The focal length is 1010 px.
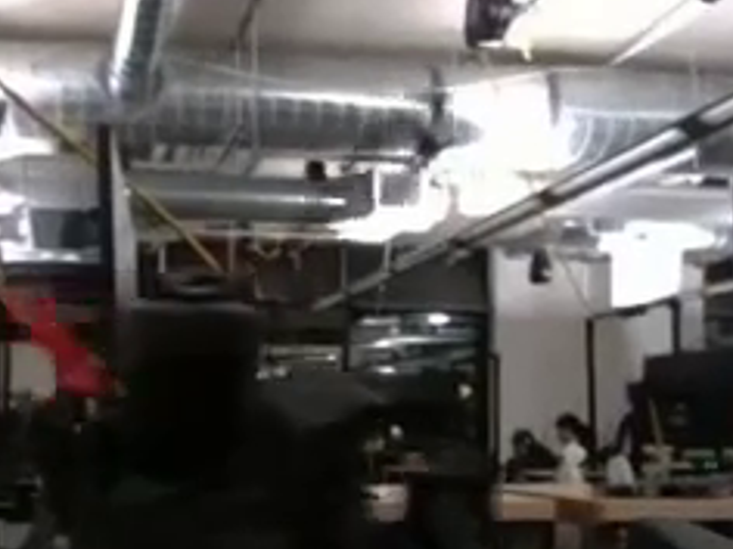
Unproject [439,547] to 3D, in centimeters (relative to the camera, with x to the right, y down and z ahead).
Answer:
(2.9, 11.1, 41.0)

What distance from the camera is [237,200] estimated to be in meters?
5.718

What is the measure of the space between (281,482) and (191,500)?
0.045 m

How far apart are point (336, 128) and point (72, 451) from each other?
4523 mm

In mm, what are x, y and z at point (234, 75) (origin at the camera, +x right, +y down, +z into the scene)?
(-639, -934, 4883)

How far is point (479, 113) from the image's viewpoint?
5096mm

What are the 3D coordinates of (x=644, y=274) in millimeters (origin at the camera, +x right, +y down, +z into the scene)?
(1548, 18, 6081)

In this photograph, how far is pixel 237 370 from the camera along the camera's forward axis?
424 millimetres

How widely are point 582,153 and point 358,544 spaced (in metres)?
5.101

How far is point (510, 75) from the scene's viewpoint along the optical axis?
514.9 cm

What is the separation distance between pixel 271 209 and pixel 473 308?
128.3 centimetres

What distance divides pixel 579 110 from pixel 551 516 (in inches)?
114.46

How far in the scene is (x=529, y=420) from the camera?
577.0 cm

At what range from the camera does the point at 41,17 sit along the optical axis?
14.152 feet

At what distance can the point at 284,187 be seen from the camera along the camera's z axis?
18.914 ft

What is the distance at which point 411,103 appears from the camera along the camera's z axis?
5.040m

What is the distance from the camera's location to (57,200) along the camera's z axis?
5323 millimetres

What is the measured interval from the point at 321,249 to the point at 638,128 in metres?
1.780
